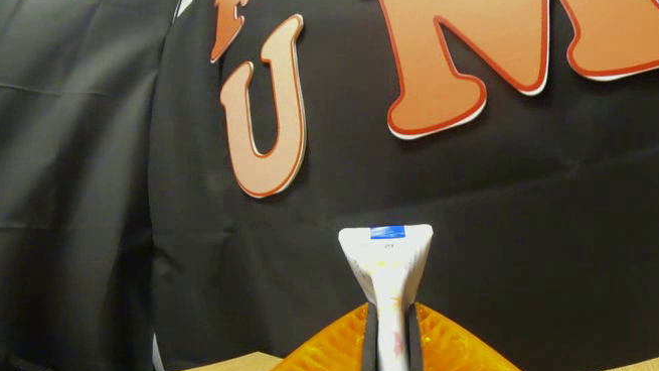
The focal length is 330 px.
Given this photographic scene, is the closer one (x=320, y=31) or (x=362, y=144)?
(x=362, y=144)

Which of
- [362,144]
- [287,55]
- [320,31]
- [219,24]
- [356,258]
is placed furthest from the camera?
[219,24]

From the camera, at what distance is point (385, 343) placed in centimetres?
10.5

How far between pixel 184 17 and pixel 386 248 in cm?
108.5

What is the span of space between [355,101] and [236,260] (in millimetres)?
449

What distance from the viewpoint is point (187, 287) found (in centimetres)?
67.5

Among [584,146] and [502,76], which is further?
[502,76]

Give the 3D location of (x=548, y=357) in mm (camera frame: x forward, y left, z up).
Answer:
(244, -225, -224)

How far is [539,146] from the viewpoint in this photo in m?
0.248

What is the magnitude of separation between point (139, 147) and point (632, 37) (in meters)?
0.971

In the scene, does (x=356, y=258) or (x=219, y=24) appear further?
(x=219, y=24)

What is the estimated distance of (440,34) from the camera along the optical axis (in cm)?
30.4

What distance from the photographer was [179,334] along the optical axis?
663 millimetres

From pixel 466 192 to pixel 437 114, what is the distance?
0.321 ft

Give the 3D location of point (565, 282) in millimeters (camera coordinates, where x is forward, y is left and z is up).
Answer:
(236, -221, -113)

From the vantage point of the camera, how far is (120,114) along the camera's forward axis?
2.345ft

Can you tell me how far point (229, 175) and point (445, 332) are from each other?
2.003 ft

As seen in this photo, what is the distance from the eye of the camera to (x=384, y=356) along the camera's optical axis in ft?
0.324

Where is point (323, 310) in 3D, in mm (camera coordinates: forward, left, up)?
(457, 16, -213)

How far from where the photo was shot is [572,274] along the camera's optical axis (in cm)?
23.1

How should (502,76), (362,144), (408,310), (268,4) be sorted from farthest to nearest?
(268,4) → (362,144) → (502,76) → (408,310)

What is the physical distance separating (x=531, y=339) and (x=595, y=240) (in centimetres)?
14.3

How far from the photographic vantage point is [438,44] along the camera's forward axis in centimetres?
30.8
